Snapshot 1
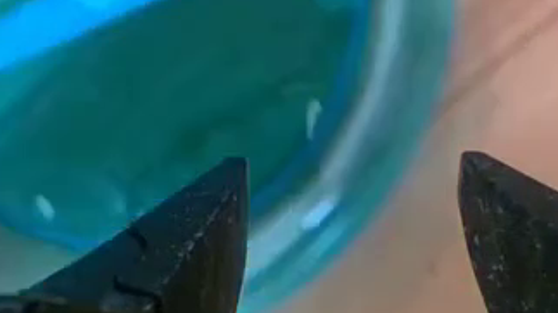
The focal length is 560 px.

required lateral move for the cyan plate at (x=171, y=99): left
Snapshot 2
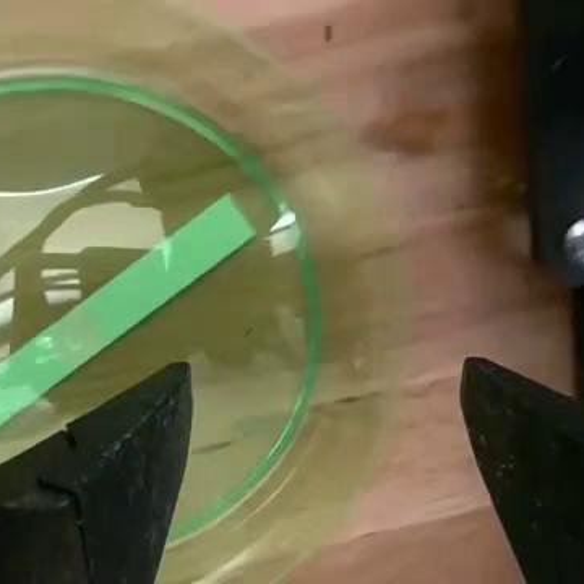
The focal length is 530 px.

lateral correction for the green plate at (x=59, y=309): left by 6.6 cm
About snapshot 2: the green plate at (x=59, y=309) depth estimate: 13.1 cm
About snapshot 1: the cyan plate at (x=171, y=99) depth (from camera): 13.2 cm
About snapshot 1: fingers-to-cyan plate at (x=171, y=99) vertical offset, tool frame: up by 0.6 cm
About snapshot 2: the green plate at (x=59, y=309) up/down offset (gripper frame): up by 0.6 cm
